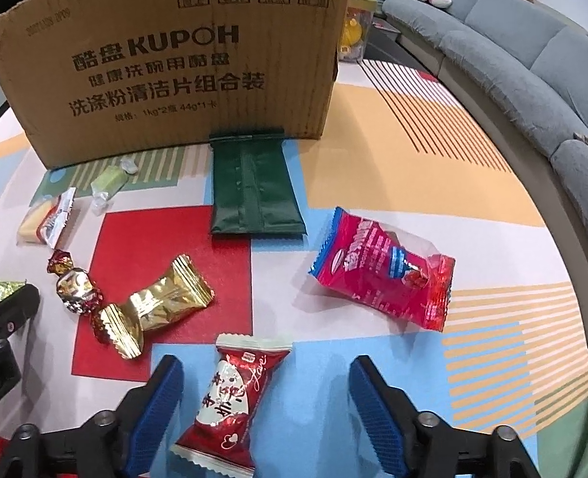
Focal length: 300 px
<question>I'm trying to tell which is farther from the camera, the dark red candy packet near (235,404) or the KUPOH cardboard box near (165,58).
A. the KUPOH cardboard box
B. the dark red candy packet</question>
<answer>A</answer>
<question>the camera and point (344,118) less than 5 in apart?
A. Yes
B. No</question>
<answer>B</answer>
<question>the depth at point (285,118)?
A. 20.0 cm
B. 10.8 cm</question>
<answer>A</answer>
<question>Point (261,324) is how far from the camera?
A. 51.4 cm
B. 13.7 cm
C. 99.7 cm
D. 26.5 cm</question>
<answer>B</answer>
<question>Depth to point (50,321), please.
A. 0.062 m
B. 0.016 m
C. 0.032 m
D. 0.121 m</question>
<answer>D</answer>
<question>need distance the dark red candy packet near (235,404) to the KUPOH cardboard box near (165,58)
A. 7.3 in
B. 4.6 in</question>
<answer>A</answer>
